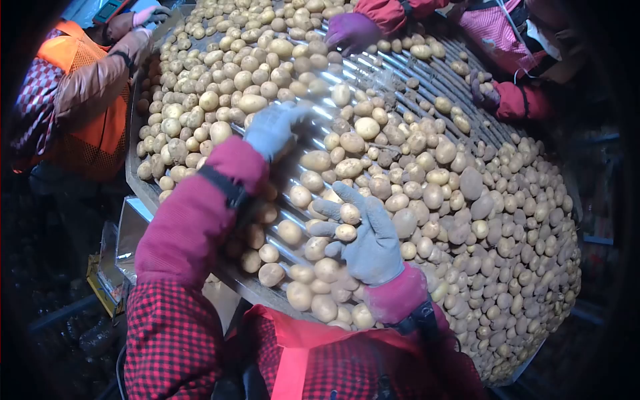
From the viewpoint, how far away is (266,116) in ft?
0.970

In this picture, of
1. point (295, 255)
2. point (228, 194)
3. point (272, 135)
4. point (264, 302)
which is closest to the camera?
point (228, 194)

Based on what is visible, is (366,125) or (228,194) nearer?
(228,194)

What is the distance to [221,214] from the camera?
247 mm

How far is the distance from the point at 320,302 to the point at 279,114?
331 millimetres

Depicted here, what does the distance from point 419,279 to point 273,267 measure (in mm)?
250

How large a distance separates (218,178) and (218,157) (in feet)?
0.100

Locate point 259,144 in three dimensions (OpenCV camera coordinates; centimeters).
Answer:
(-8.2, -8.6, 29.0)

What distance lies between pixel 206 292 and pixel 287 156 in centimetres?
52.2

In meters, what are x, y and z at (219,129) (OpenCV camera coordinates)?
(-0.187, -0.143, 0.352)

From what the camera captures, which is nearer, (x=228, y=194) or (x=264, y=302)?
(x=228, y=194)

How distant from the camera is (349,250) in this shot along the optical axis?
29.1 centimetres

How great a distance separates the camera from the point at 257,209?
34.9cm

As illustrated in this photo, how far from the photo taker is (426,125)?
14.89 inches

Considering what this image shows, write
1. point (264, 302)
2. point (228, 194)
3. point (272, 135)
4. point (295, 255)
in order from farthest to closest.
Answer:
point (295, 255) > point (264, 302) > point (272, 135) > point (228, 194)

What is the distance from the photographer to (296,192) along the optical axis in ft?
1.202

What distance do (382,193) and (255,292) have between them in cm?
29.0

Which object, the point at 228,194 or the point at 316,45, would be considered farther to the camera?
the point at 316,45

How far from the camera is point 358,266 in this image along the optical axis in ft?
0.939

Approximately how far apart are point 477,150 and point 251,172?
0.519 metres

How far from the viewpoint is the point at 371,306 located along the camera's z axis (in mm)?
278

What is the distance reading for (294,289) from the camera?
1.176ft

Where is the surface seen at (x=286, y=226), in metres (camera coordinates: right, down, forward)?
(-0.049, 0.042, 0.357)
